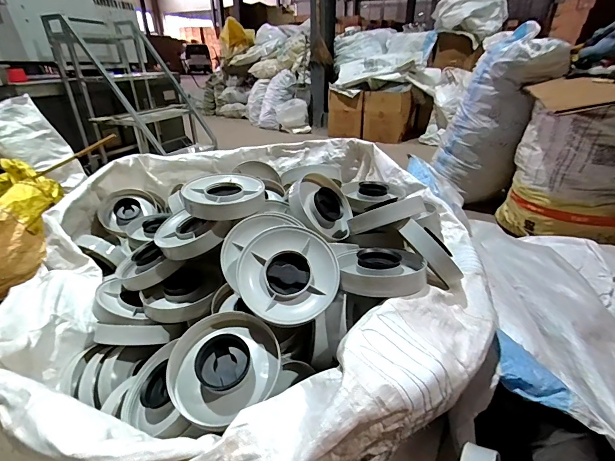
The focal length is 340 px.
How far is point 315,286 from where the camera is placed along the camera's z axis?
526 mm

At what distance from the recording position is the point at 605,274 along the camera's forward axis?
1.099 meters

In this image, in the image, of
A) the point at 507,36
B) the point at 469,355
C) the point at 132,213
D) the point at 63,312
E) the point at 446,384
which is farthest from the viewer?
the point at 507,36

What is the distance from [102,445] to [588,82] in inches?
91.48

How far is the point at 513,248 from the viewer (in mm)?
1059

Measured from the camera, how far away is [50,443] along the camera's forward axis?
374 millimetres

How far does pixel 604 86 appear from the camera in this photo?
1638 mm

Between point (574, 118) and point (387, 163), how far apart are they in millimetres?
1070

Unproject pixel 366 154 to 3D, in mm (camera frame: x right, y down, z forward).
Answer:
(235, -304, 1345)

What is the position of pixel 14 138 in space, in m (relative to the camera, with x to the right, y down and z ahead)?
(-1.917, -0.601, 2.216)

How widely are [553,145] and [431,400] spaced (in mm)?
1763

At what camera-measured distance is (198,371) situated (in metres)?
0.460

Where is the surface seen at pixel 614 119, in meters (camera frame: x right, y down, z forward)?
(1.280, -0.462, 1.412)

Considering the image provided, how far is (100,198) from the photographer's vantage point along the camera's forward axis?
104.5cm

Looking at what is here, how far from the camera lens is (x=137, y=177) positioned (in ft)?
3.789

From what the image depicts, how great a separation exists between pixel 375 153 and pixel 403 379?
982 millimetres

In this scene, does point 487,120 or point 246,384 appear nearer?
point 246,384

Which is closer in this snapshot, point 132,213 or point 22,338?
point 22,338

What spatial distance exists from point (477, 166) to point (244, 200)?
7.063ft

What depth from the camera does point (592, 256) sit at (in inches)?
46.13

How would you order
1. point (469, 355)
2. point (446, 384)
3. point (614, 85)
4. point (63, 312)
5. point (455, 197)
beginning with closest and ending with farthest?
point (446, 384), point (469, 355), point (63, 312), point (455, 197), point (614, 85)

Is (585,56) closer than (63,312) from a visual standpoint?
No

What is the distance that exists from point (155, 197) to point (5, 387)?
0.774m
